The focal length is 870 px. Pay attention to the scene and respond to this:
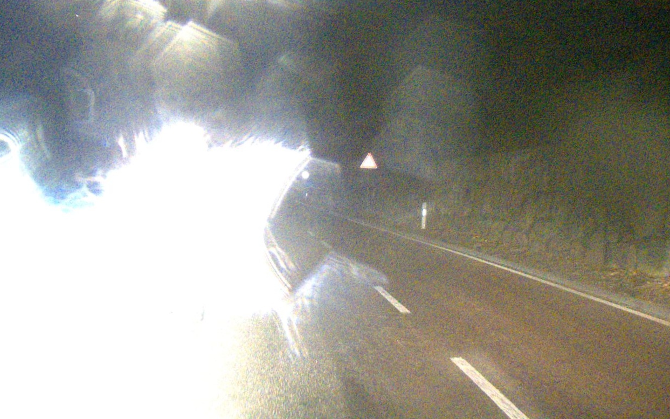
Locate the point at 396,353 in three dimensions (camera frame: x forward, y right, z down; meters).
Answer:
(8.42, 0.59, 1.32)

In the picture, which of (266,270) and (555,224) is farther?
(555,224)

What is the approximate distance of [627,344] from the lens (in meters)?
9.08

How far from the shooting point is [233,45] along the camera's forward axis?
25.0 m

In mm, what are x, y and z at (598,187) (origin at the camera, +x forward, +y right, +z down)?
(16762, 5034, -402)

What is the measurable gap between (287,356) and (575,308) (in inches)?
199

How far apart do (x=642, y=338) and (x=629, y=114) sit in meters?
16.6

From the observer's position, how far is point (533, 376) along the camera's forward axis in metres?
7.71

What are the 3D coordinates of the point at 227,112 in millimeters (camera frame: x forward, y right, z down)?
(25299, -3136, -2684)

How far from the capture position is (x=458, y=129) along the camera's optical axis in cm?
4329

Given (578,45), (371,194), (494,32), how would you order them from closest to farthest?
1. (578,45)
2. (494,32)
3. (371,194)

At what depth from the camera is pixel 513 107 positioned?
117 ft

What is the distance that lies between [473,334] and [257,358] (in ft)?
8.65

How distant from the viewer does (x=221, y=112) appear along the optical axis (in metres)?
25.3

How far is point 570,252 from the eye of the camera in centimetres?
1807

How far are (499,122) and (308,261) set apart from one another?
20472 mm

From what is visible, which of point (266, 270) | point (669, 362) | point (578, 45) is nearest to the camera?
point (669, 362)

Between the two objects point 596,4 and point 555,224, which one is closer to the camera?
point 555,224

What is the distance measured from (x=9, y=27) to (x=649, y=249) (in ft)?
40.0

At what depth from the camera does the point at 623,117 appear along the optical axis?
24852 mm

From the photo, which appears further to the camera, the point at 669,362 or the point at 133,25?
the point at 133,25

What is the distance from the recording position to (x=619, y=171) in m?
15.8

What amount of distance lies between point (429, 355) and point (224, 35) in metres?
18.0
